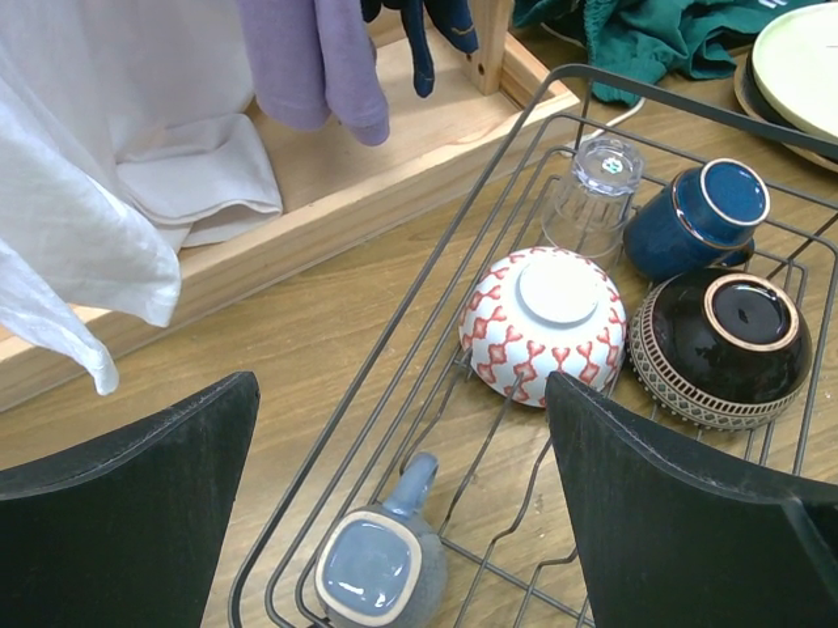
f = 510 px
Is the dish rack near (414, 398) nearer to the camera than the dark bowl near (720, 346), or the other way round? the dark bowl
Would a 1 inch slot accommodate the mug near (699, 223) widthwise? Return a boolean. false
